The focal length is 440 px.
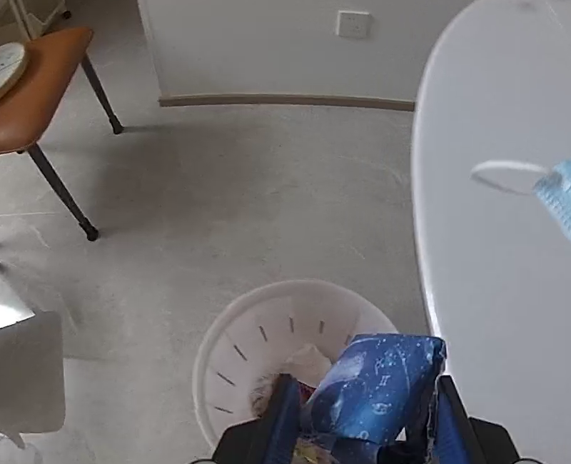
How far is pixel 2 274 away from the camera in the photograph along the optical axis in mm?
1189

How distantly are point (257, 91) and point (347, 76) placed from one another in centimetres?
30.8

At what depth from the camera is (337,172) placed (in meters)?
1.309

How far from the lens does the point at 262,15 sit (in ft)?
3.871

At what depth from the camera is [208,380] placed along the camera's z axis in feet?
1.647

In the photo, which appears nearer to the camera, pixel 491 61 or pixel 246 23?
pixel 491 61

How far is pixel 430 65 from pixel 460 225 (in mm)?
196

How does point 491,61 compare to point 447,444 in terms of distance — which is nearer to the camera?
point 447,444

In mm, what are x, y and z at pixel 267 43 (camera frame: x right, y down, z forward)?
(-73, -581, 1271)

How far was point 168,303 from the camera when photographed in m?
1.116

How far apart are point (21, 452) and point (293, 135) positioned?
48.89 inches

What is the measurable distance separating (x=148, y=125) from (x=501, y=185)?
1345 millimetres

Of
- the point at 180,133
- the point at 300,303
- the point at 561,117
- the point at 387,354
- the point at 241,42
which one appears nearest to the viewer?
the point at 387,354

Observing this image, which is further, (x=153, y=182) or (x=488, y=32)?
(x=153, y=182)

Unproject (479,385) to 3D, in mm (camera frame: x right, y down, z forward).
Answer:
(120, 96, 244)

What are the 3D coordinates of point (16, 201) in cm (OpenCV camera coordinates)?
(-94.7, -13.3, 132.7)

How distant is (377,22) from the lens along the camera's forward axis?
116.3cm

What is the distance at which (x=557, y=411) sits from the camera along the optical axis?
230 millimetres

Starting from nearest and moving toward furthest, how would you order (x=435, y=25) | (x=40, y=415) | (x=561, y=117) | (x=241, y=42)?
(x=561, y=117)
(x=40, y=415)
(x=435, y=25)
(x=241, y=42)

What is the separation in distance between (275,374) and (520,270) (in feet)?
1.558

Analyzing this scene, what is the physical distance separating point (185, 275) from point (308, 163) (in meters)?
0.495

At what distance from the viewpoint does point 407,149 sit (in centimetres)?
135.2

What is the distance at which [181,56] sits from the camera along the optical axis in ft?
4.362
